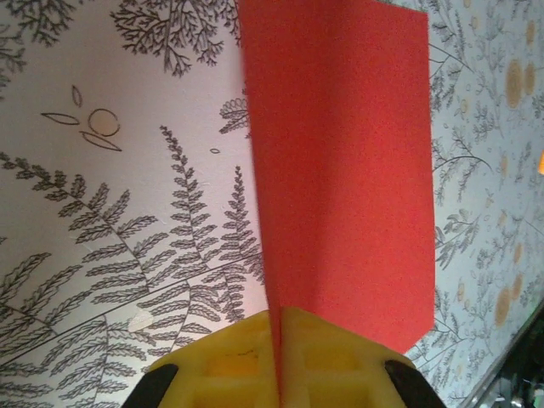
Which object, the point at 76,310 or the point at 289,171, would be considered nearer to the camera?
the point at 76,310

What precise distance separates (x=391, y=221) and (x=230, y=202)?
0.101 metres

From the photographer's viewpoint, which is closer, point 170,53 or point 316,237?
point 170,53

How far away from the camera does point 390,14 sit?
0.524ft

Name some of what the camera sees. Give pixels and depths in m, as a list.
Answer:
- sheet [341,170]: 0.148 m

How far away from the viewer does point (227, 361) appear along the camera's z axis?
73mm

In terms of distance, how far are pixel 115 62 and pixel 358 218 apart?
0.389 ft

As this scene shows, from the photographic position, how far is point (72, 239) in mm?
86

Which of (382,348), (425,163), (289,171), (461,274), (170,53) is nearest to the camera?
(382,348)

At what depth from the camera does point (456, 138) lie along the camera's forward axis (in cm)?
21.7

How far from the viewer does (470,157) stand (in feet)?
0.766

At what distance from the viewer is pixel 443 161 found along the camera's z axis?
0.683 ft

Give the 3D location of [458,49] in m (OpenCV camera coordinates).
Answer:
(0.116, -0.098, 0.207)

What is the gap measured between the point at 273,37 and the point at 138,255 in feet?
0.287

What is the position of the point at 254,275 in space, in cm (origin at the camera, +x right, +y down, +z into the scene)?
(-0.8, 2.7, 12.4)

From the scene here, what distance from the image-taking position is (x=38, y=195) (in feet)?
0.263

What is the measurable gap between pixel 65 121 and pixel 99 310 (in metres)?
0.051

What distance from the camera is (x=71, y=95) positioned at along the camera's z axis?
8.2 centimetres
